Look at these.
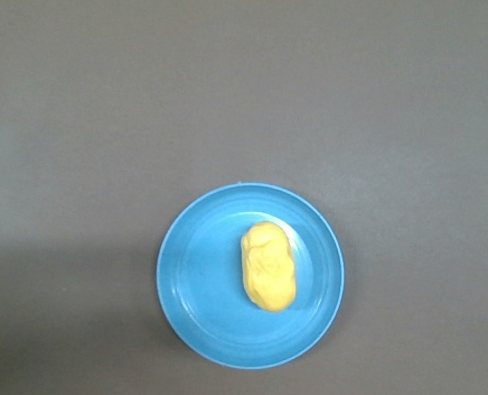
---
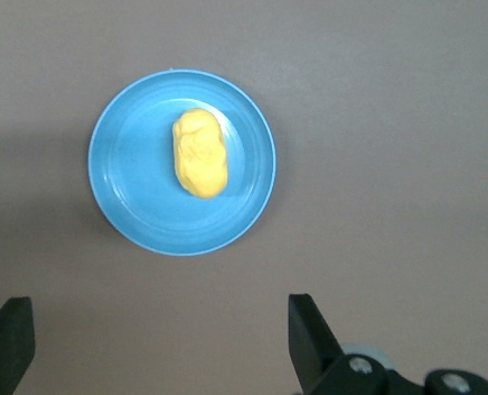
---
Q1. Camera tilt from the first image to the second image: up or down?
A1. Down

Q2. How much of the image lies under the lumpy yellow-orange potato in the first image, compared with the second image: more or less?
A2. Less

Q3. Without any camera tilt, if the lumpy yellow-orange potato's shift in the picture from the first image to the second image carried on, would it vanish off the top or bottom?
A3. Top

